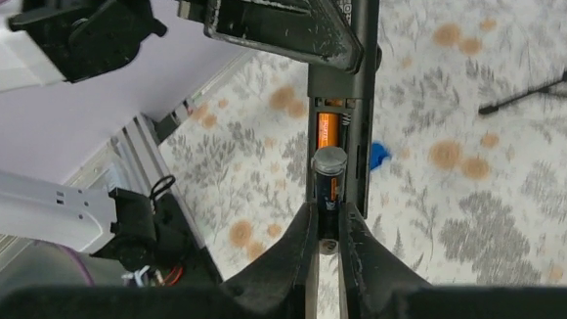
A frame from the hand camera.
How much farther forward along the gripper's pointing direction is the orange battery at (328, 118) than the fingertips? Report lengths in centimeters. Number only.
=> 7.5
